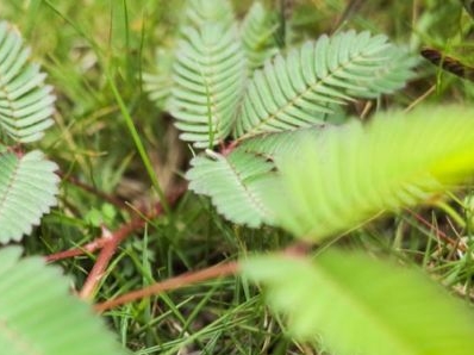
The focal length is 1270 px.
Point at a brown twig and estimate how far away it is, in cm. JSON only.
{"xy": [172, 285], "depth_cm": 26.5}
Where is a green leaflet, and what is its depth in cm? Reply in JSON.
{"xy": [32, 343], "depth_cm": 22.5}
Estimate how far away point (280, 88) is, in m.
0.300
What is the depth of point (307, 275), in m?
0.220
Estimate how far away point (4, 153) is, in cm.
28.9
